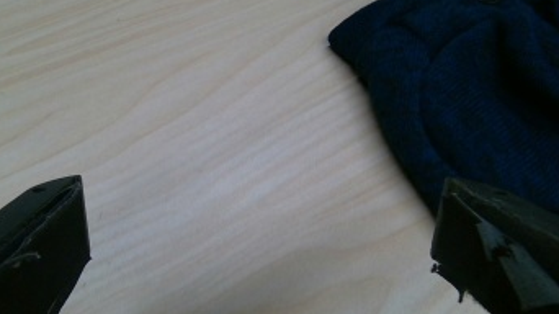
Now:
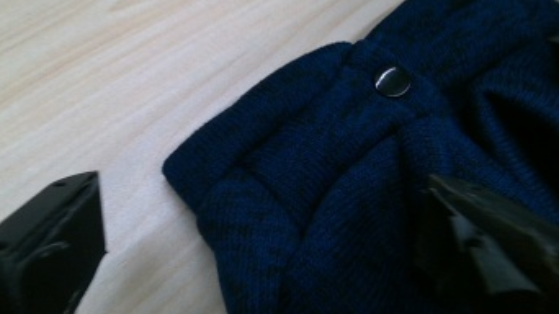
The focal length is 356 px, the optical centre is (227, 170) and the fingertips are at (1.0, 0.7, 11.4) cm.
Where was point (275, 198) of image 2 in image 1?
[417, 36]
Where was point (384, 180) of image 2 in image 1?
[485, 40]
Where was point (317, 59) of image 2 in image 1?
out of view
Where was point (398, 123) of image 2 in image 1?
[492, 17]
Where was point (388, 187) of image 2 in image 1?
[486, 47]
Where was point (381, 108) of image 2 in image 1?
[481, 9]
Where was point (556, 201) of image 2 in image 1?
out of view
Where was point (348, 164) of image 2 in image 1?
[463, 29]
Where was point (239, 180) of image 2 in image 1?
[393, 28]
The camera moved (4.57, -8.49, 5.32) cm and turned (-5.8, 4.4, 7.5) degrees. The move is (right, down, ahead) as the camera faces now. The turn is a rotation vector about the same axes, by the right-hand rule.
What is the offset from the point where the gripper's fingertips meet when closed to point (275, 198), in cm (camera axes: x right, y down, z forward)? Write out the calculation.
In image 1: (417, 36)
Lens distortion: small
Without the rotation = (417, 36) rotated by (5.8, -4.4, -7.5) degrees = (370, -24)
Shift in y = -24 − 198 = -222 px
Pixels from centre = -24 − 170 = -194 px
Depth = (focal length × move down − pixels from centre × move ahead) / shift = (356 × (-8.49) − (-194) × 5.32) / (-222) = (-3022.44 − (-1032.08)) / (-222) = -1990.36 / (-222) = 9.0 cm
Right of the camera = (x − centre x) × depth / focal length = (275 − 227) × 9.0 / 356 = 1.2 cm
Down from the camera = (y − centre y) × depth / focal length = (198 − 170) × 9.0 / 356 = 0.7 cm
Offset = (right, down, depth) − fingertips = (1.2, 0.7, 9.0) − (1.0, 0.7, 11.4) = (0.2, 0.0, -2.4) cm
Between the fingers? yes
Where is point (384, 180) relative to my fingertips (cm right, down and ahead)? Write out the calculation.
In image 1: (485, 40)
Lens distortion: small
Without the rotation = (485, 40) rotated by (5.8, -4.4, -7.5) degrees = (435, -26)
Shift in y = -26 − 180 = -206 px
Pixels from centre = -26 − 170 = -196 px
Depth = (focal length × move down − pixels from centre × move ahead) / shift = (356 × (-8.49) − (-196) × 5.32) / (-206) = (-3022.44 − (-1042.72)) / (-206) = -1979.72 / (-206) = 9.6 cm
Right of the camera = (x − centre x) × depth / focal length = (384 − 227) × 9.6 / 356 = 4.2 cm
Down from the camera = (y − centre y) × depth / focal length = (180 − 170) × 9.6 / 356 = 0.3 cm
Offset = (right, down, depth) − fingertips = (4.2, 0.3, 9.6) − (1.0, 0.7, 11.4) = (3.2, -0.4, -1.8) cm
Between the fingers? maybe
